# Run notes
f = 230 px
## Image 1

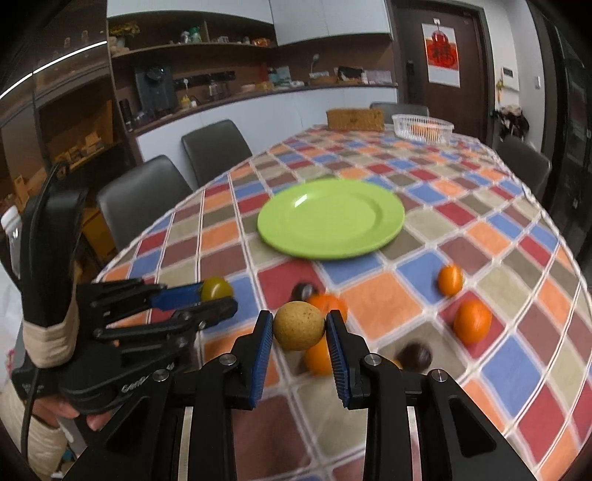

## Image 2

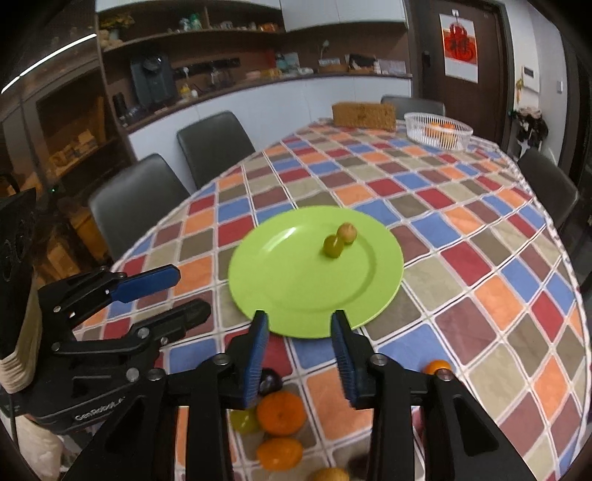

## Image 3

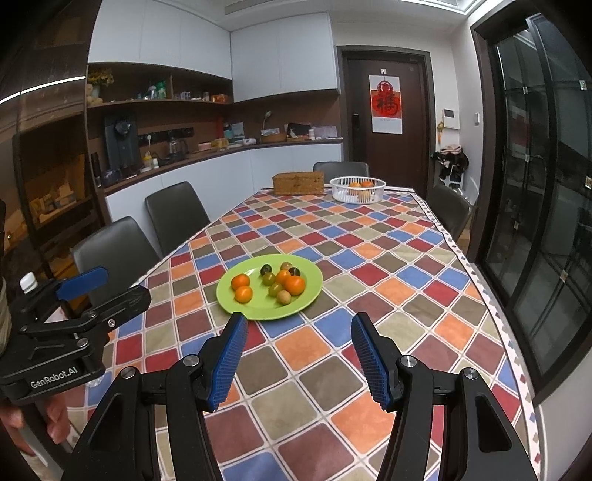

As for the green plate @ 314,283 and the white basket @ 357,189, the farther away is the white basket.
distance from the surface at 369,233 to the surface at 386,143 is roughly 1990mm
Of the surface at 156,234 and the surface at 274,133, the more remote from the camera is the surface at 274,133.
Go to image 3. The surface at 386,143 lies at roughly 2135mm from the camera.
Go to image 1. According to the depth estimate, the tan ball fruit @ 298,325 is 113mm from the camera.
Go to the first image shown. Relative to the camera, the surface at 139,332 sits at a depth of 95mm.
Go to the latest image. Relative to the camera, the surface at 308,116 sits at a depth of 2018mm.
